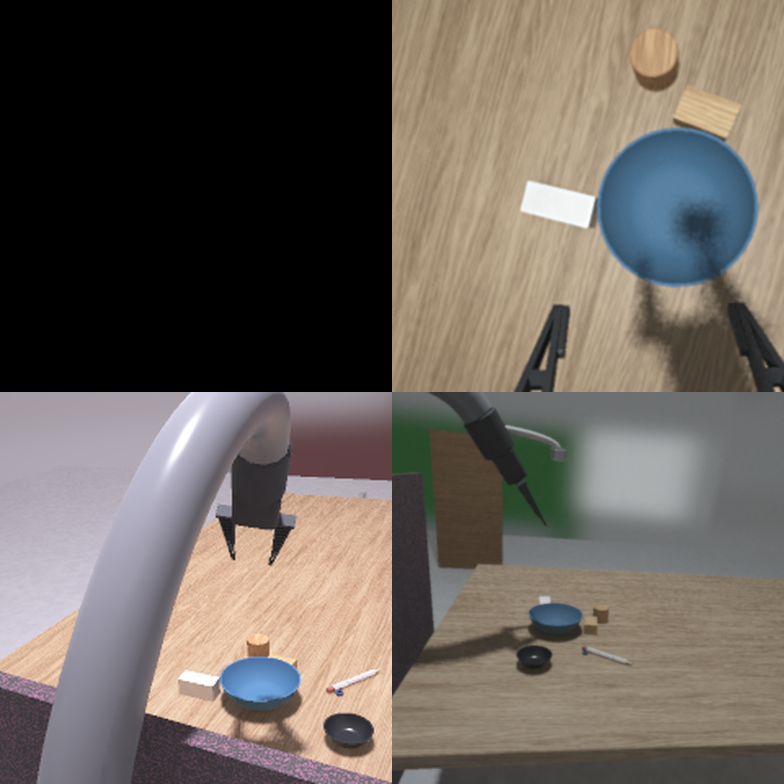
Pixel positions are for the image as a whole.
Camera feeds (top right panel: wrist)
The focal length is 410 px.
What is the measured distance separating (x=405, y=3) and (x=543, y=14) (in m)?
0.173

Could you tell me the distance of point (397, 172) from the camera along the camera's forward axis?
0.505 m

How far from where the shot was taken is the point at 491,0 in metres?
0.494

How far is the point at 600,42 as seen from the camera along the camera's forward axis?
0.460 m

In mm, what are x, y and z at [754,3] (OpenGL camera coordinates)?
(171, 196, -424)

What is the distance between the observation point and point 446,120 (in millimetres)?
495

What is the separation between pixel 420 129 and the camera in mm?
502

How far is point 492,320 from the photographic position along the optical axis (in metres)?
0.463

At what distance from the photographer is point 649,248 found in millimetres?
417

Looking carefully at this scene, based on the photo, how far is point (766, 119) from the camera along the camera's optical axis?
1.351 feet

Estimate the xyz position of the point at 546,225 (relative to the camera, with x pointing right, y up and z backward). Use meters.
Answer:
(-0.044, -0.033, -0.457)
